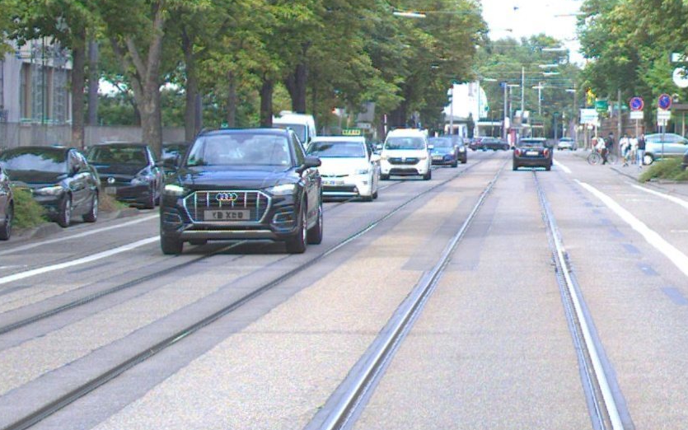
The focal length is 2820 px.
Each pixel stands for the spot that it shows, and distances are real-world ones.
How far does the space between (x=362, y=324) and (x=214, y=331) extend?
55.7 inches

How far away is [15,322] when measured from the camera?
75.2ft

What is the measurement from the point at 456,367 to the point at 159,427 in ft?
13.9

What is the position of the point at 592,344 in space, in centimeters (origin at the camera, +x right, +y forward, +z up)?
(179, 2025, -93)

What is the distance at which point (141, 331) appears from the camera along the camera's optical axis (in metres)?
21.9

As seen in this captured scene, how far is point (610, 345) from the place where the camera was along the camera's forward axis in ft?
67.8

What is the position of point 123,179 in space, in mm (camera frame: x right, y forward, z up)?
(-4722, 60963, 752)

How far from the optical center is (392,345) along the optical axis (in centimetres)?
2021

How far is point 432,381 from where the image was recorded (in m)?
17.4

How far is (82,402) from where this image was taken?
1612cm

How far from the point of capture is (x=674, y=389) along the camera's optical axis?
55.4 feet

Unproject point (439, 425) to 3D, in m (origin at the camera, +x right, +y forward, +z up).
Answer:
(0.50, 14.78, -1.09)

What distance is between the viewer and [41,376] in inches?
699

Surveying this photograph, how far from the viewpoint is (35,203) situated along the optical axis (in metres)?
44.4
